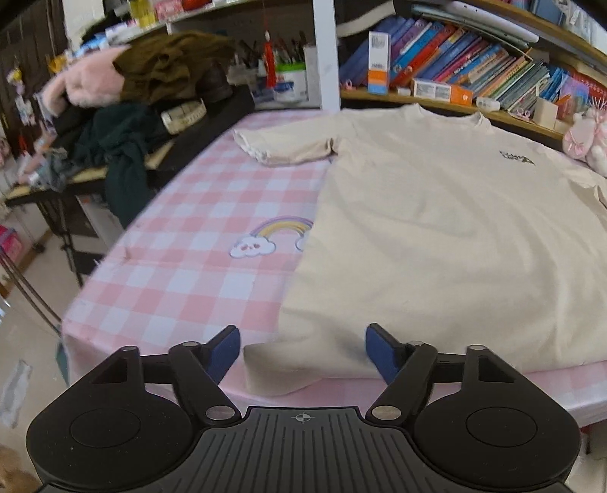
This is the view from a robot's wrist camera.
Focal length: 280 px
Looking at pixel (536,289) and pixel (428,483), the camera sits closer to pixel (428,483).
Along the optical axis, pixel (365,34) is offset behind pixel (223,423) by 434 millimetres.
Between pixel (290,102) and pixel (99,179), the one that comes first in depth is pixel (99,179).
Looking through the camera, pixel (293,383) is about 161 millimetres away.
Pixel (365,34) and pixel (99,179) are 658 millimetres apart.
